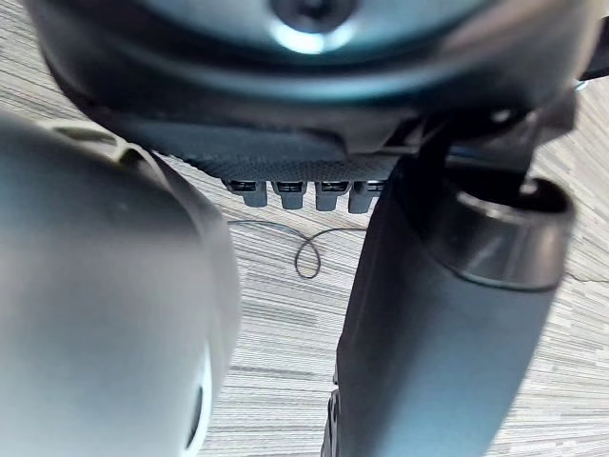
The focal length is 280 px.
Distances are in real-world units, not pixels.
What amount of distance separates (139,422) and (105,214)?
4.7cm

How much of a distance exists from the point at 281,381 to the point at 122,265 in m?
0.683

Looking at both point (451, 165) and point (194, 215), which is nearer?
point (451, 165)

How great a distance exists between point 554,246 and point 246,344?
2.171ft

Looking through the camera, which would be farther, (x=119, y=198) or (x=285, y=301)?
(x=285, y=301)

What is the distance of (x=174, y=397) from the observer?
4.39 inches

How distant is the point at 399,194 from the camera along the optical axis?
4.9cm

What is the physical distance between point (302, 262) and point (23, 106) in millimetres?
593

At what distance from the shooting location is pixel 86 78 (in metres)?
0.044

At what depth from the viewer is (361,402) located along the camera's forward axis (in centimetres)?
5.9

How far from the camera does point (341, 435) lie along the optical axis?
7.0cm

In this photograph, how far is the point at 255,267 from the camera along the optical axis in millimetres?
646

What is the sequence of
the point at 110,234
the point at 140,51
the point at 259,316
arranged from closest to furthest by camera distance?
the point at 140,51 < the point at 110,234 < the point at 259,316

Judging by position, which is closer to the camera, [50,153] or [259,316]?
[50,153]

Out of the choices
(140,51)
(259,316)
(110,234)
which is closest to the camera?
(140,51)

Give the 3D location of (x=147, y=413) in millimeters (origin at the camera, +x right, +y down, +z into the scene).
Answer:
(-42, 42, 70)

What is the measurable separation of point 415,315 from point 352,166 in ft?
0.108

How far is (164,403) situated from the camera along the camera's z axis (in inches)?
3.88

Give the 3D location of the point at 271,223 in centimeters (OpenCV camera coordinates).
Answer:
(-10.5, -4.9, 66.5)

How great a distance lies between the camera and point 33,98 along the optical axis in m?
0.479

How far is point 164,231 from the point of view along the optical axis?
82mm

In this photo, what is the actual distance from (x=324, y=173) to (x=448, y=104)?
0.031 m

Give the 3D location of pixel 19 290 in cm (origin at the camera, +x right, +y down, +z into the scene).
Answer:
(-4.9, 0.8, 4.6)
